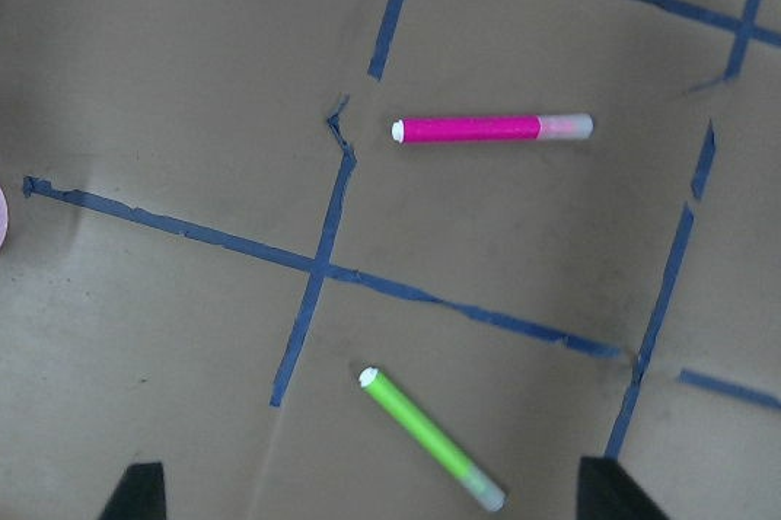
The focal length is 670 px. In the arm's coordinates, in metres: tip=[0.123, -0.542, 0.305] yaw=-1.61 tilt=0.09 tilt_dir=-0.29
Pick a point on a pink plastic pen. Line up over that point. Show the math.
Pink plastic pen: pixel (574, 125)
Where the gripper would land: (327, 313)
Gap right in the image ~ 0.169 m
Gap up in the image ~ 0.126 m
Image right, in the arm's axes = (cos(yaw), sin(yaw)) = (cos(-1.61), sin(-1.61)) = (-0.039, -0.999)
Image up, in the arm's axes = (-sin(yaw), cos(yaw)) = (0.999, -0.039)
Move = gap right * image right + gap up * image up = 0.169 * (-0.039, -0.999) + 0.126 * (0.999, -0.039) = (0.119, -0.174) m
New position = tip + move = (0.123, -0.542) + (0.119, -0.174) = (0.242, -0.716) m
Distance to move = sqrt(0.119**2 + (-0.174)**2) = 0.211 m
Already lined up (within 0.02 m)? 0.211 >= 0.02, so no
